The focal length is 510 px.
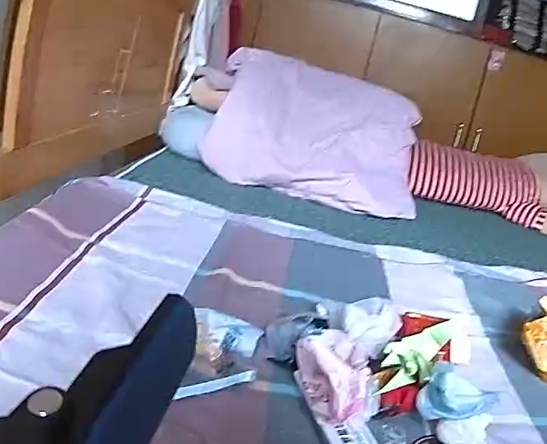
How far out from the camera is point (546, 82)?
148.0cm

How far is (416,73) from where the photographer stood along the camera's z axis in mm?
1545

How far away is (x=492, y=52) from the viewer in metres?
1.485

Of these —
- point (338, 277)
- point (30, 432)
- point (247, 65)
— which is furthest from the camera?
point (247, 65)

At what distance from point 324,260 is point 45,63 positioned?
52.7cm

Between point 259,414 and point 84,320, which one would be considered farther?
point 84,320

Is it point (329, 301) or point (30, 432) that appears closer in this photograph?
point (30, 432)

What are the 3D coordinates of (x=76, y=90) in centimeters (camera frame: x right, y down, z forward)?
(-33.8, -20.8, 79.0)

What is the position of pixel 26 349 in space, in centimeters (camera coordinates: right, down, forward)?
(-24.4, 12.7, 44.2)

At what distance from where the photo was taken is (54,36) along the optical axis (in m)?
0.667

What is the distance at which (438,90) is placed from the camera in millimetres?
1549

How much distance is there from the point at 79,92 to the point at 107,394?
820mm

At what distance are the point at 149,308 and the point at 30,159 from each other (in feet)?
1.068

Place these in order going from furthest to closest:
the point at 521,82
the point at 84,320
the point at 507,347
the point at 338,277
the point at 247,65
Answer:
the point at 521,82
the point at 247,65
the point at 338,277
the point at 507,347
the point at 84,320

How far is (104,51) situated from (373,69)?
977mm

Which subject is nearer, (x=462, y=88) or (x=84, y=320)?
(x=84, y=320)

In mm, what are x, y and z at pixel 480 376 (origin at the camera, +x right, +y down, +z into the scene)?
(238, 192, 554)

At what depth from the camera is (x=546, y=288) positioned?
829 millimetres

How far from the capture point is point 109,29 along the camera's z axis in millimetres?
830

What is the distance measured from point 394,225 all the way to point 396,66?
2.414ft

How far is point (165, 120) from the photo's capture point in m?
1.211

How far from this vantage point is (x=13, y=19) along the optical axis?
59.0 centimetres

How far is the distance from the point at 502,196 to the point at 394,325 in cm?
89.1
